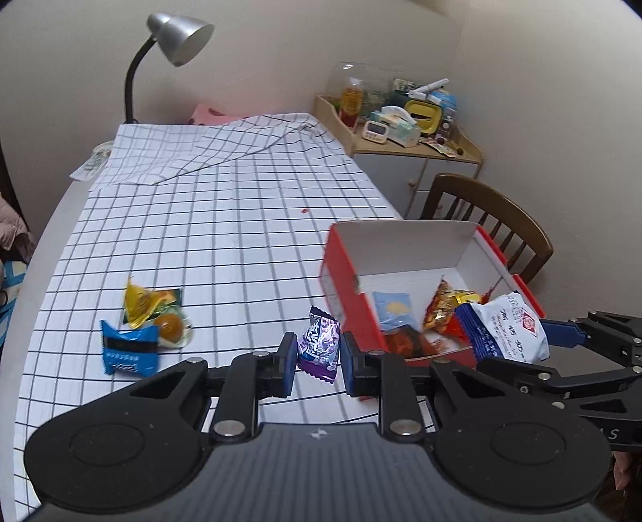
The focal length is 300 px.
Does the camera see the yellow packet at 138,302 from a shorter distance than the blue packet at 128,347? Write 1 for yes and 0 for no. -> 0
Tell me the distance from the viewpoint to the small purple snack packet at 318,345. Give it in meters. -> 0.144 meters
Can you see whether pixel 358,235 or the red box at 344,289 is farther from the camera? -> pixel 358,235
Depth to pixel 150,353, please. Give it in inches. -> 12.1 inches
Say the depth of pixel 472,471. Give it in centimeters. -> 4.2 centimeters
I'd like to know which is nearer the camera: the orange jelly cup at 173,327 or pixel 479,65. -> the orange jelly cup at 173,327
